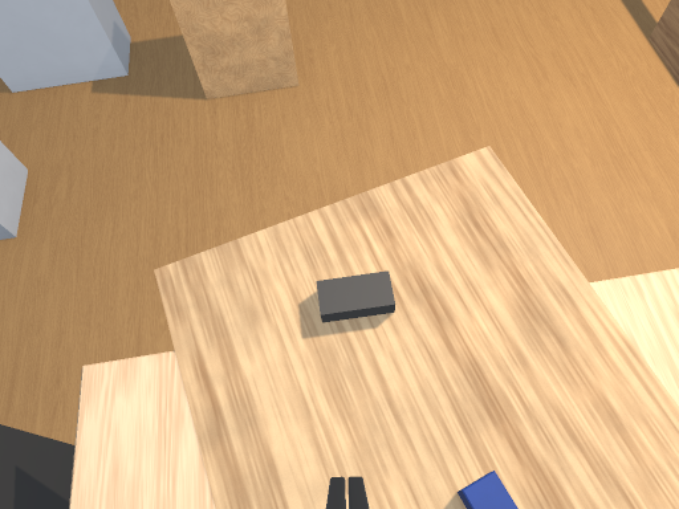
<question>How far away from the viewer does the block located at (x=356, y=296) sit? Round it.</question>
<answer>0.5 m or so.</answer>
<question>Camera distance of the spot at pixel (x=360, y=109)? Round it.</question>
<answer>The depth is 1.7 m.</answer>
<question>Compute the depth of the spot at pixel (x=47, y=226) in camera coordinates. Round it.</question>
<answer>1.6 m or so.</answer>
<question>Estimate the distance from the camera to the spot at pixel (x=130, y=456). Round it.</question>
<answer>About 0.4 m.</answer>
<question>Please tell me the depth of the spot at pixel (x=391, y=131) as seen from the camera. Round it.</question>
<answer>It's roughly 1.7 m from the lens.</answer>
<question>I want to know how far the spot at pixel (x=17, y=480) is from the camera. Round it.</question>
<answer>The spot at pixel (x=17, y=480) sits about 0.6 m away.</answer>
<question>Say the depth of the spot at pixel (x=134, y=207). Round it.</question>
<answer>1.6 m, roughly.</answer>
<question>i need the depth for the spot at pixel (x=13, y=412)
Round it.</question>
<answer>1.3 m or so.</answer>
